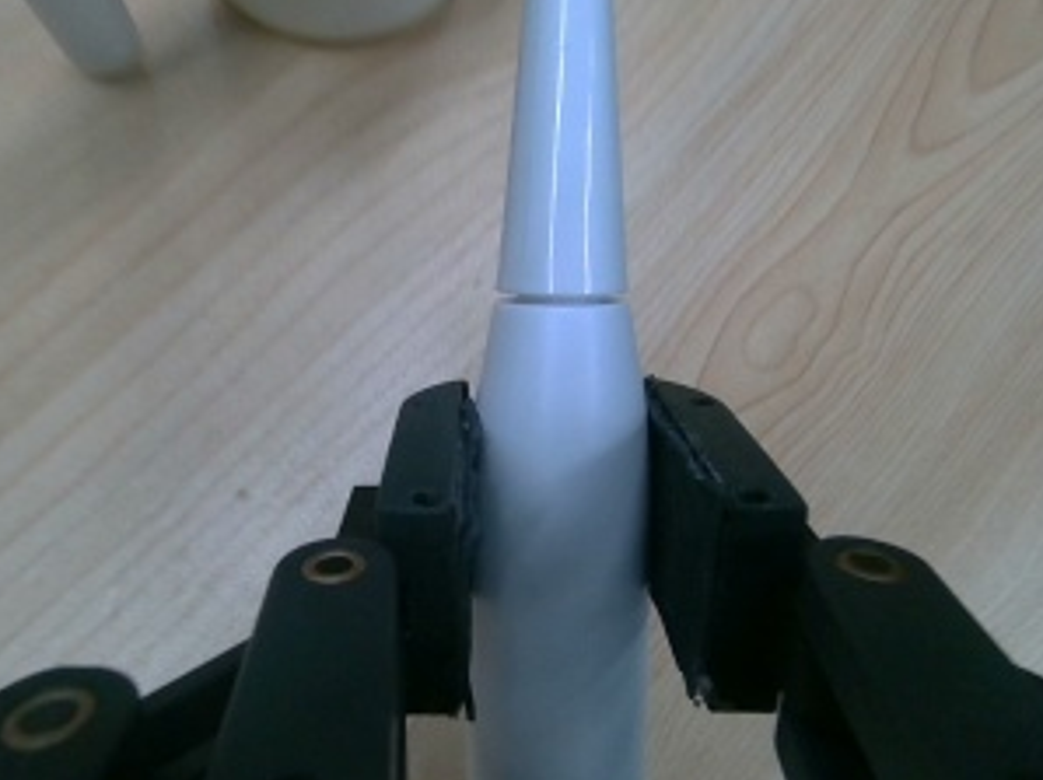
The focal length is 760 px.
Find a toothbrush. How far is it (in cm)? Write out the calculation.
Pixel: (561, 568)
Edges: (477, 402), (642, 402)
Span in the image = 642 - 477 = 165 px
Physical span ~ 2.1 cm
Depth = focal length * physical span / span in the image = 760 * 2.1 / 165 = 9.7 cm
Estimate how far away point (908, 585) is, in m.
0.07
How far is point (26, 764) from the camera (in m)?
0.05
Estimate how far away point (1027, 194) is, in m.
0.19
